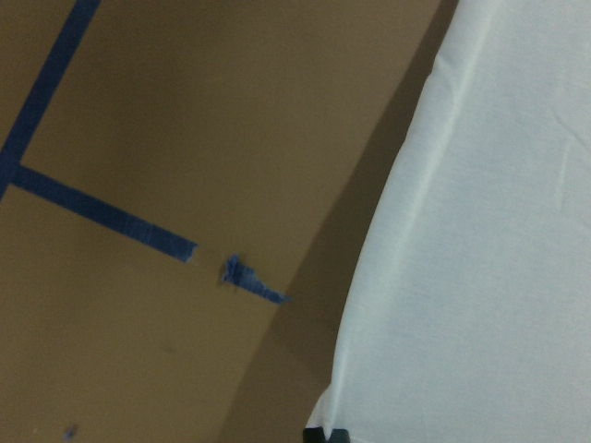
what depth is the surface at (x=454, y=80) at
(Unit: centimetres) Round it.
20
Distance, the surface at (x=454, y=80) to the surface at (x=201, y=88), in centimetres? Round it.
12
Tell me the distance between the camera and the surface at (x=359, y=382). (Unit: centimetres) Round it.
19
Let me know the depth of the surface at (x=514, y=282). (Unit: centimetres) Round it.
20
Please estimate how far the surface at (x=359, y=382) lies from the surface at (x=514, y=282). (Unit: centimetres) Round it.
9
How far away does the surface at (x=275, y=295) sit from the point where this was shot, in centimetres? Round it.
20
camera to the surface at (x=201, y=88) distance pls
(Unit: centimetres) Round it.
20
